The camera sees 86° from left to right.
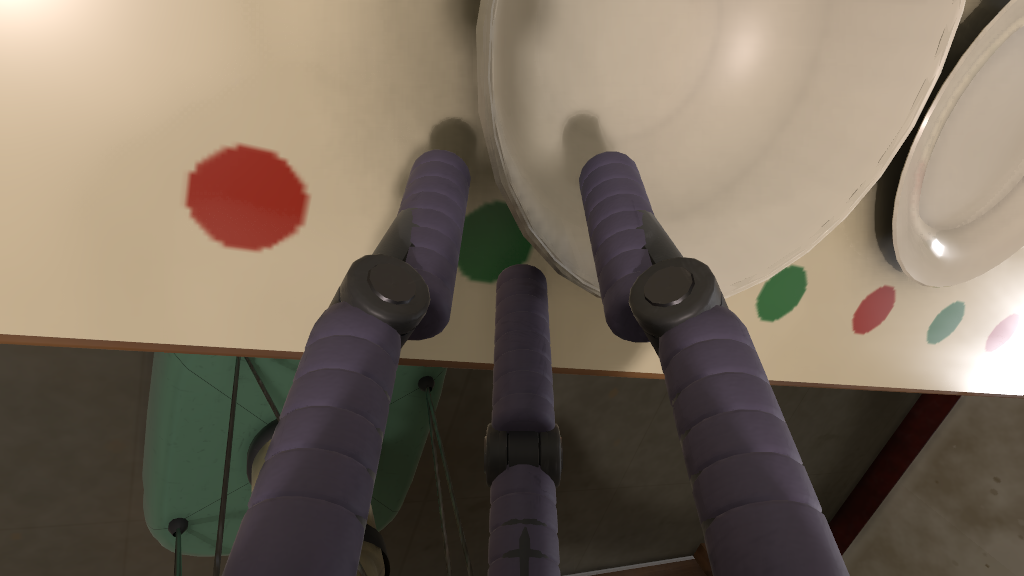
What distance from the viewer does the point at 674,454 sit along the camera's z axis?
1664 mm

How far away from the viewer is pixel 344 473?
6.5 cm

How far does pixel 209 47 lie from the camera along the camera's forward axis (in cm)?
13.4

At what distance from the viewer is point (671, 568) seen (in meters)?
1.927

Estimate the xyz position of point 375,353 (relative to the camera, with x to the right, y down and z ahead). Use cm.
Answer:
(-1.9, 0.9, 7.9)

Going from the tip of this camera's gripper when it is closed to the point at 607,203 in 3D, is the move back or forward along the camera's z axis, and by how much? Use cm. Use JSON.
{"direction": "back", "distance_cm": 1.8}

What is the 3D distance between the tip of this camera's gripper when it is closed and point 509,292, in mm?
17

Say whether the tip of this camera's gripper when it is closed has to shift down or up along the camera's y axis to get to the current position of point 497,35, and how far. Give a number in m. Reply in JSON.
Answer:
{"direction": "up", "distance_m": 0.052}

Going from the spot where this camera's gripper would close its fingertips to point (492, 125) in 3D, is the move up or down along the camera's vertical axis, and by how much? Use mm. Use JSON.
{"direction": "up", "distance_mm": 23}

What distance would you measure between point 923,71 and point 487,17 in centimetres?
13.2

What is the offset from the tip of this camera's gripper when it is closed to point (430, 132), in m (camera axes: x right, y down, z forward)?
(-0.027, -0.036, 0.034)

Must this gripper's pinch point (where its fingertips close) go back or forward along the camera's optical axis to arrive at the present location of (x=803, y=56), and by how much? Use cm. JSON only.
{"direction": "forward", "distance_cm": 4.6}

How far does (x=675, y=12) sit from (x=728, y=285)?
0.087 metres

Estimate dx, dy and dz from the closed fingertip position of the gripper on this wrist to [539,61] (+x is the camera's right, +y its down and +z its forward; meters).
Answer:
(0.005, -0.057, 0.035)

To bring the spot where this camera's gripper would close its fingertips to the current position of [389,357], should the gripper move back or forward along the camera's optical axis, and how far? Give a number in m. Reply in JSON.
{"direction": "back", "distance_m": 0.049}

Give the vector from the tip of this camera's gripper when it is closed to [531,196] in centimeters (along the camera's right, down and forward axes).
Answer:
(0.2, -1.3, 1.4)

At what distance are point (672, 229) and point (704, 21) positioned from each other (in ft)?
0.222

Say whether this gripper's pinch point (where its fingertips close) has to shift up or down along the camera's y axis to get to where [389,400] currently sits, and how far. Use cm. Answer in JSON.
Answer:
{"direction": "down", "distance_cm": 2.7}

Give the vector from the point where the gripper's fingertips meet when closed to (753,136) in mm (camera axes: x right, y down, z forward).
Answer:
(78, -40, 56)

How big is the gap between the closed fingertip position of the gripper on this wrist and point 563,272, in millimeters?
14
